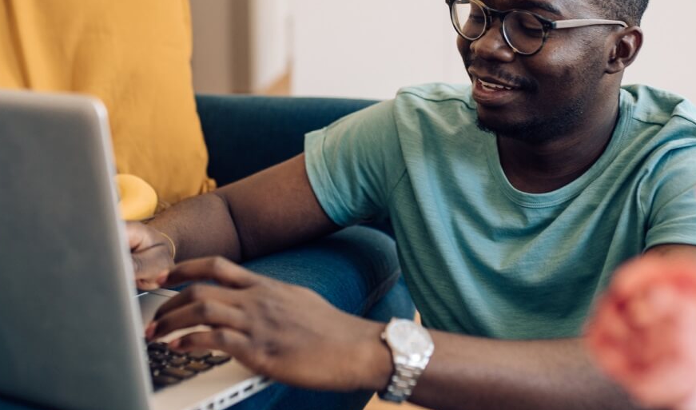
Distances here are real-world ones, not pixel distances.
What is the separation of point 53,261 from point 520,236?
0.65m

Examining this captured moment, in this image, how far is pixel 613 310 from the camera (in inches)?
18.6

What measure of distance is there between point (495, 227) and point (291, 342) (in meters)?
0.47

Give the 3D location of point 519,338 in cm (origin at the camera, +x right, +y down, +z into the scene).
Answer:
(20, 16, 124)

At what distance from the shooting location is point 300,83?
3.48 metres

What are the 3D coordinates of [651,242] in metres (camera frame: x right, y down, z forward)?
(0.30, 0.04, 1.06)

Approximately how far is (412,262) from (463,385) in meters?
0.43

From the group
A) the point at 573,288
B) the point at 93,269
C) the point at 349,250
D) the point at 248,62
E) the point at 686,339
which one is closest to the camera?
the point at 686,339

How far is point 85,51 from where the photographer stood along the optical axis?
1.67m

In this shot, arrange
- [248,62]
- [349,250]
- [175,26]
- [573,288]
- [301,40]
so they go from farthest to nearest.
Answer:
[248,62] → [301,40] → [175,26] → [349,250] → [573,288]

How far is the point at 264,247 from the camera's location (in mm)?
1403

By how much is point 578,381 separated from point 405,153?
0.47 m

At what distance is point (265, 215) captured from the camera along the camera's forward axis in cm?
138

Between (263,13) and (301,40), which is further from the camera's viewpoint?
(263,13)

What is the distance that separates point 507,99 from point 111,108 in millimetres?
709

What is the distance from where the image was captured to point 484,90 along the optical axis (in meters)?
1.23

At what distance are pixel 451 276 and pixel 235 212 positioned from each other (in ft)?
1.02

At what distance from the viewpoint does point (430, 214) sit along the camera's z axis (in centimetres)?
128

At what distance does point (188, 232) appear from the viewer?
51.7 inches

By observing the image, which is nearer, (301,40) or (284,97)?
(284,97)

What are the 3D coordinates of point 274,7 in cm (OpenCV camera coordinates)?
(-33, -89, 466)

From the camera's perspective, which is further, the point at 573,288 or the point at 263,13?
the point at 263,13

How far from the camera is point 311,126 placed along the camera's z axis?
1690mm
